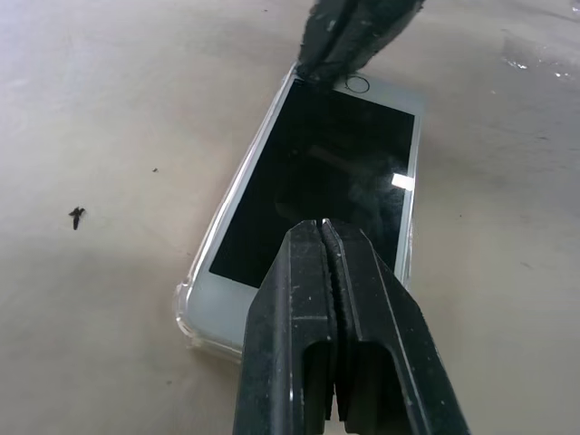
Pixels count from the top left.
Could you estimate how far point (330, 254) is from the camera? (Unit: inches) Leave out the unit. 3.0
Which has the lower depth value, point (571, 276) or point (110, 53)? point (571, 276)
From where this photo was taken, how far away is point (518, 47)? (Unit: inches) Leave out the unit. 8.4
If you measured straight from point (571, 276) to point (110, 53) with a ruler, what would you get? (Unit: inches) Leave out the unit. 7.9
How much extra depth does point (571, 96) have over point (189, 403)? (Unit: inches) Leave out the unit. 4.2
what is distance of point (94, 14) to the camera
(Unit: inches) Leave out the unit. 6.6
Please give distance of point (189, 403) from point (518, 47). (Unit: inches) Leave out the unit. 10.1
